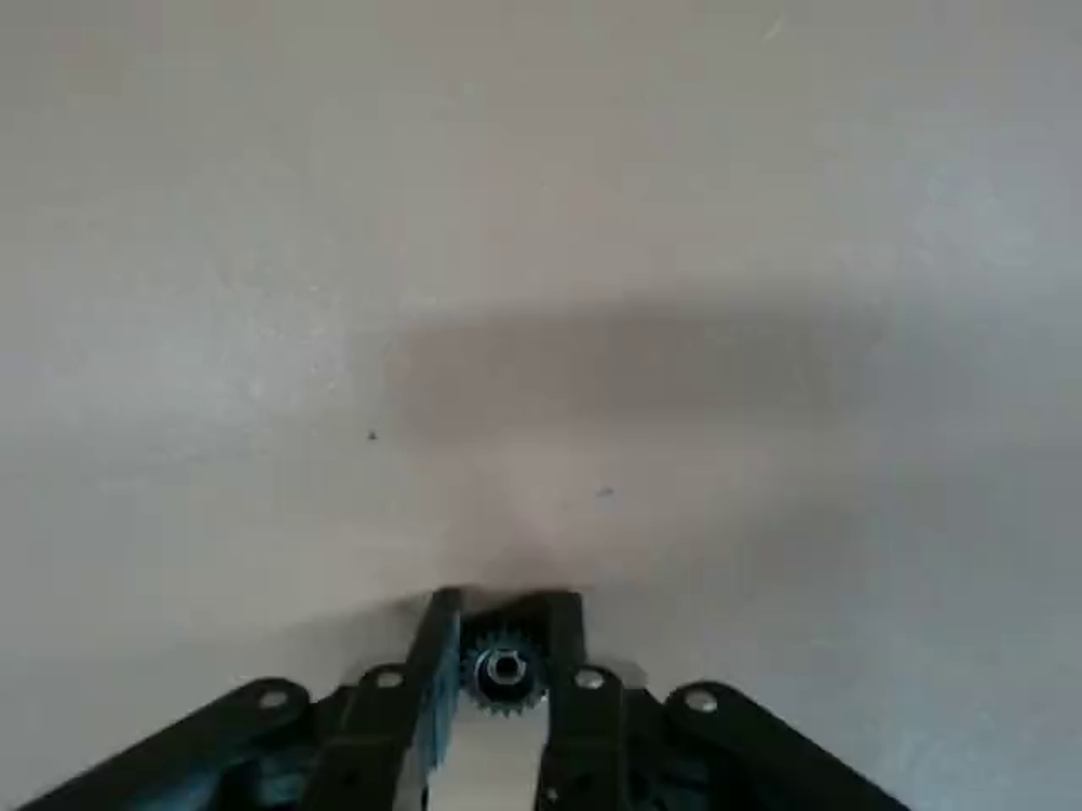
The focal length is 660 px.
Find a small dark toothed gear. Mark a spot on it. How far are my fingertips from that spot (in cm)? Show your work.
Where the fingertips would meet: pixel (509, 627), depth ≈ 15.6 cm
Small dark toothed gear: pixel (501, 663), depth ≈ 15.3 cm
Ahead = object depth - fingertip depth = 15.3 - 15.6 = -0.3 cm
Right of the fingertips ≈ -0.2 cm
Down from the fingertips ≈ 0.8 cm
Distance = √(ahead² + right² + down²) = √((-0.3)² + (-0.2)² + 0.8²) = 0.9 cm
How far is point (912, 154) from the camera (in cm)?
15.2
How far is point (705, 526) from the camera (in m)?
0.16
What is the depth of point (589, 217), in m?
0.15
